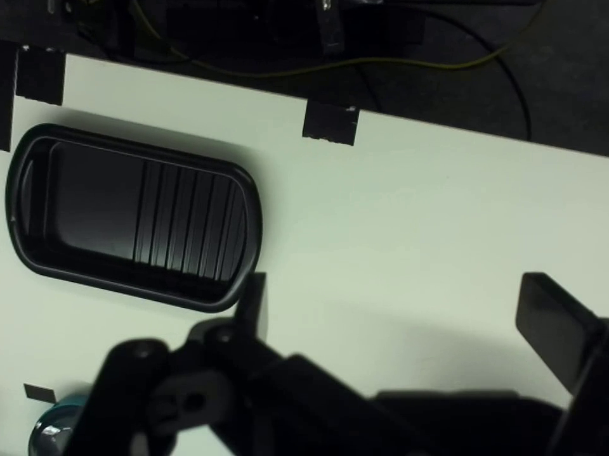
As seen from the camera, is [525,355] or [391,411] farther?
[525,355]

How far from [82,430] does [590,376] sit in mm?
97

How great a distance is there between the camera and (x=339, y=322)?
0.480 m

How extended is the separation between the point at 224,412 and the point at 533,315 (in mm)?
100

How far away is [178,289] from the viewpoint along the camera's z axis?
0.465 meters

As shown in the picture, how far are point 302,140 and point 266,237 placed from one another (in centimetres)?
10.3

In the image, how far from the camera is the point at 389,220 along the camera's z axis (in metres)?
0.453

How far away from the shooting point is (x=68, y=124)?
468mm

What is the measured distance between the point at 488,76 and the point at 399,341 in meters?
0.871

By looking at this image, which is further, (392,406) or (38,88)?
(38,88)

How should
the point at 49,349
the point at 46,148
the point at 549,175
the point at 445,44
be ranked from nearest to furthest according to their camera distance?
the point at 549,175 < the point at 46,148 < the point at 49,349 < the point at 445,44

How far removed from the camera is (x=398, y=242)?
45.7 centimetres

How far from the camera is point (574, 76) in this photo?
43.32 inches

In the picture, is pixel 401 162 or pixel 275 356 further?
pixel 401 162

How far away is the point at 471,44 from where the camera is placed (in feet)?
3.636

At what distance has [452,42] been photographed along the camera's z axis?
1110mm

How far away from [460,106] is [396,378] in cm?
84.2

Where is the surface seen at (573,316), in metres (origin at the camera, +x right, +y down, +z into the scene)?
(0.073, 0.024, 0.127)

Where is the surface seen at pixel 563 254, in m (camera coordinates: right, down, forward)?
(0.245, 0.026, 0.445)

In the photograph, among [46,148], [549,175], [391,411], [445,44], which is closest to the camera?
[391,411]

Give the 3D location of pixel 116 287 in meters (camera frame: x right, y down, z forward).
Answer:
(-0.188, 0.060, 0.464)

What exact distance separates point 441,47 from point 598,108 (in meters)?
0.398

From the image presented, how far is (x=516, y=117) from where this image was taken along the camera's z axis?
1.131 meters
